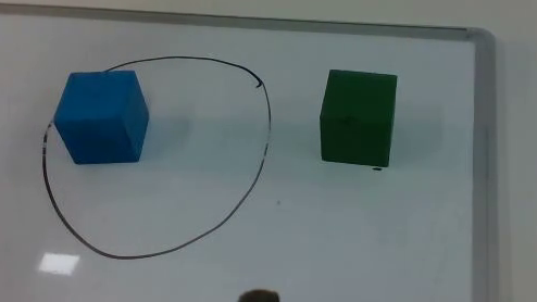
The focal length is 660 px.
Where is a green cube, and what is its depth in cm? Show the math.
Position in the image: (359, 116)
Edges: (351, 163), (362, 72)
Span in the image = √((362 − 351)² + (163 − 72)²) = 92 px
Physical span ≈ 6.6 cm
Depth = focal length × physical span ÷ span in the image = 660 × 6.6 ÷ 92 = 47.3 cm
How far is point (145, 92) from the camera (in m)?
0.559
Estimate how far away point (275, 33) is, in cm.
60.0
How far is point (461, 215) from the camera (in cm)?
45.3
